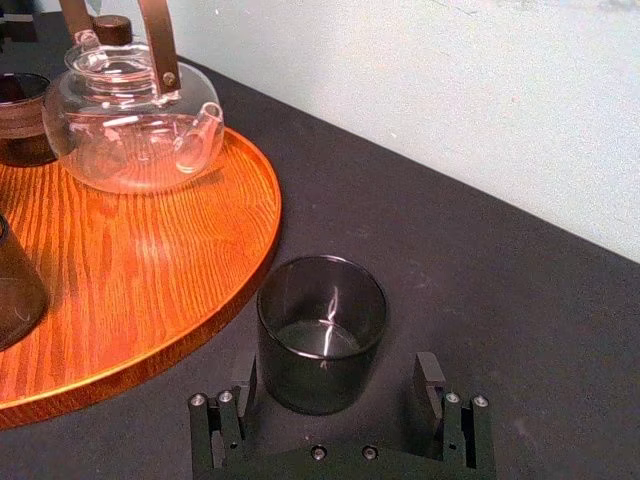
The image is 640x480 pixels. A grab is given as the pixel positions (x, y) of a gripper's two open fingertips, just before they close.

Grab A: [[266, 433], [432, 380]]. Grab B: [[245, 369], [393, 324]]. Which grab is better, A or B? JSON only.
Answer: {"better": "B", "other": "slips"}

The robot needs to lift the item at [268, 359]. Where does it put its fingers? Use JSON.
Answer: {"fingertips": [[240, 325], [399, 345]]}

